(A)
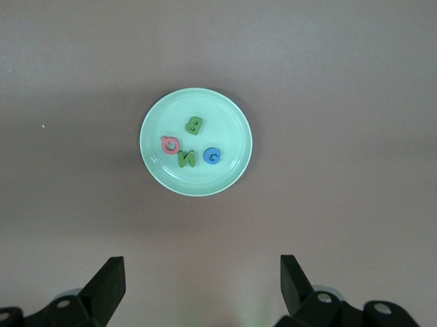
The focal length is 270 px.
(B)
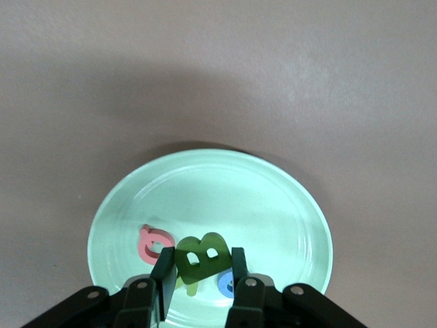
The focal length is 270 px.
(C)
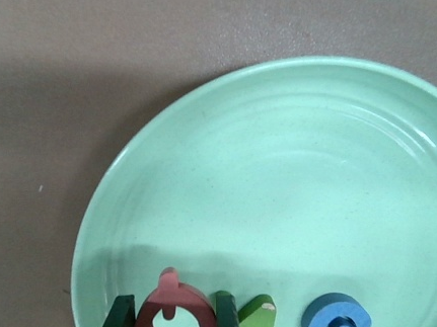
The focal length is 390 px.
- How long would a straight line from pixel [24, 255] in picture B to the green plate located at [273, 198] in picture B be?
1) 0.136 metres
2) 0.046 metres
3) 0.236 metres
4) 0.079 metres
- 3
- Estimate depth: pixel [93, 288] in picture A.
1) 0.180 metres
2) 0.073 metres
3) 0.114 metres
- 3
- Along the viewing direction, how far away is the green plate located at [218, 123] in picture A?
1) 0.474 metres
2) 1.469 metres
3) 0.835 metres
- 1
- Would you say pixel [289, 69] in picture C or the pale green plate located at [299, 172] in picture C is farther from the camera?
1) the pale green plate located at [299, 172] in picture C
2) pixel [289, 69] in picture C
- 1
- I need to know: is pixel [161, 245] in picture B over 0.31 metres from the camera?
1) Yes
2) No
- 2
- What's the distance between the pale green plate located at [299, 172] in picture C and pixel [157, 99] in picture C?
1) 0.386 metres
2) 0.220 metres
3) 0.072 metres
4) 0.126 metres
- 3
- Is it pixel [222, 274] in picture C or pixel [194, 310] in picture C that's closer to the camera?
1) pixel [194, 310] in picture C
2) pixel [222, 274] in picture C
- 1
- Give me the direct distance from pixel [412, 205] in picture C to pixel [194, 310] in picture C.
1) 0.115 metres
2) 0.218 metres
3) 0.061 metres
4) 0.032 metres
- 1
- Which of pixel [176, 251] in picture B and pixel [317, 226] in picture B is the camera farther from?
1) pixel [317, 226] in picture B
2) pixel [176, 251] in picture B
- 1
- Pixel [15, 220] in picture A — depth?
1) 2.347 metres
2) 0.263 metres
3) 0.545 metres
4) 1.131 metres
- 3
